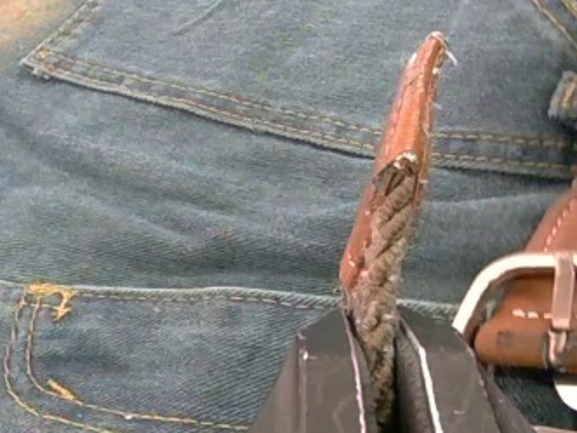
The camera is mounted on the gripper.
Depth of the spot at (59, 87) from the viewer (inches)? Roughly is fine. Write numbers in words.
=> Ten inches.
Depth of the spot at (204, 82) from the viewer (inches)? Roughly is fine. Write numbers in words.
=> Nine inches.
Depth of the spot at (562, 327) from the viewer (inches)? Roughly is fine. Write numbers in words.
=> Five inches.
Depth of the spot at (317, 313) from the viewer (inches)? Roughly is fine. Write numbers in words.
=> Six inches.
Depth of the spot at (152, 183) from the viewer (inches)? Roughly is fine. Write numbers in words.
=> Eight inches.
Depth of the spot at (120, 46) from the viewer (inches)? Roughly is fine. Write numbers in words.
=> Ten inches.
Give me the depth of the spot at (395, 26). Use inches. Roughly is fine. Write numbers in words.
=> Nine inches.
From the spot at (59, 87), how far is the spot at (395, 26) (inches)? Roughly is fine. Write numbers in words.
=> Five inches.
